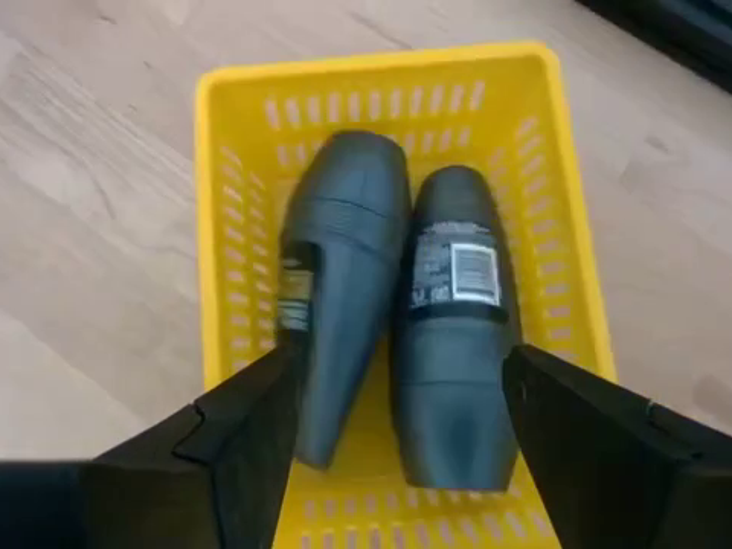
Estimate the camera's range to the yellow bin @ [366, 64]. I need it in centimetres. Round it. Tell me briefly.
The yellow bin @ [366, 64] has a depth from the camera of 15 centimetres.

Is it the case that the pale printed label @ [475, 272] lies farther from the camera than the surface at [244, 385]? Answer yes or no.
yes

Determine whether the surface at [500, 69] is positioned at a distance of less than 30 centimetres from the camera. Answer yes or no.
yes

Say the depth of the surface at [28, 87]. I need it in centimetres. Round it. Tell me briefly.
The distance between the lens and the surface at [28, 87] is 21 centimetres.

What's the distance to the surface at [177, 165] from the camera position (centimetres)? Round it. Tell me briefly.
In this image, the depth of the surface at [177, 165] is roughly 21 centimetres.

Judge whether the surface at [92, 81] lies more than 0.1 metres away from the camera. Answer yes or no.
yes

